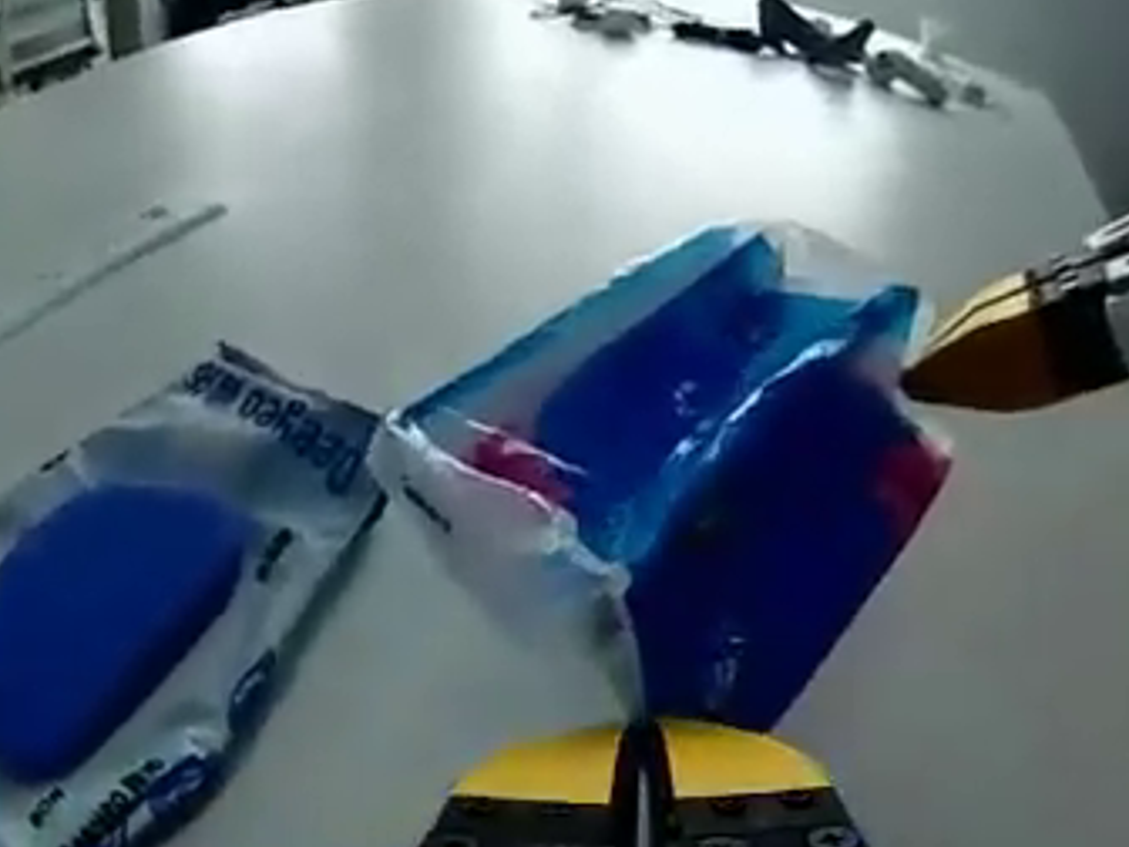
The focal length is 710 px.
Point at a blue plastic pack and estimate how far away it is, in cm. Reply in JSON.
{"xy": [687, 475], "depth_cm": 14.6}
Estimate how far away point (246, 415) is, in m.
0.222
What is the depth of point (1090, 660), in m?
0.209
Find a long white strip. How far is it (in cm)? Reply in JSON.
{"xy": [156, 230], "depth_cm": 34.3}
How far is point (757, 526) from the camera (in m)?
0.147
